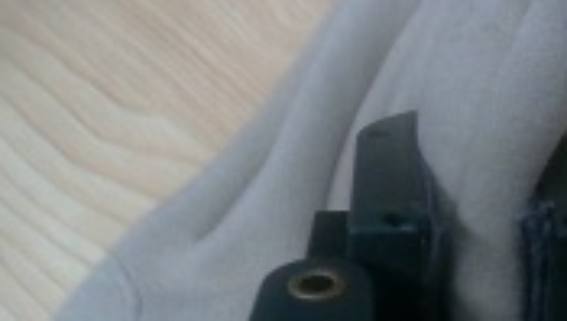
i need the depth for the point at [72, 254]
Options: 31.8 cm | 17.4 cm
17.4 cm
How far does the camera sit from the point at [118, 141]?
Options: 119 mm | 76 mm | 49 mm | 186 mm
186 mm
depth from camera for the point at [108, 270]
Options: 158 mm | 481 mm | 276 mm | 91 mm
158 mm
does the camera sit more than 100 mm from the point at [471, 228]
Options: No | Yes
No
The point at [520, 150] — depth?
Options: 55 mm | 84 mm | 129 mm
84 mm
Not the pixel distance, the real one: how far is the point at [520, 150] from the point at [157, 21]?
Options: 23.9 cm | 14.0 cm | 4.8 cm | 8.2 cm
14.0 cm
